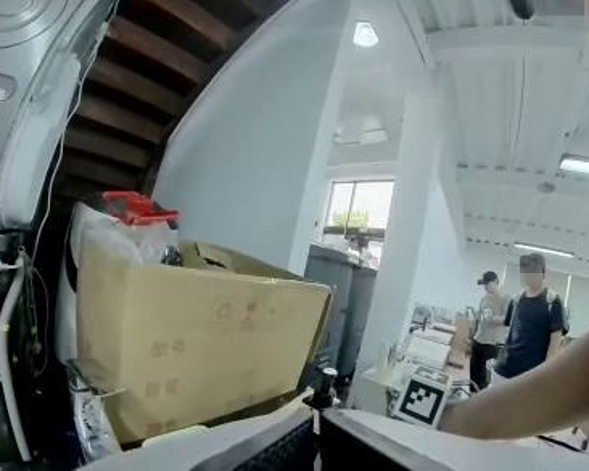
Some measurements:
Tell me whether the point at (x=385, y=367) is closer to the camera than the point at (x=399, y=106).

Yes

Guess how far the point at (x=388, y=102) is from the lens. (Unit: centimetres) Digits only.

251

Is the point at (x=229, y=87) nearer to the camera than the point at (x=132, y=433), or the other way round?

point at (x=132, y=433)

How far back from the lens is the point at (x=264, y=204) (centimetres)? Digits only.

101

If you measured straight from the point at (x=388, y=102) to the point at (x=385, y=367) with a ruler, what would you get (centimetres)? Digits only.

270

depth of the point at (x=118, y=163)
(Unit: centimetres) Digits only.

178

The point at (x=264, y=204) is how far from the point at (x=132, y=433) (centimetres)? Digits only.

87

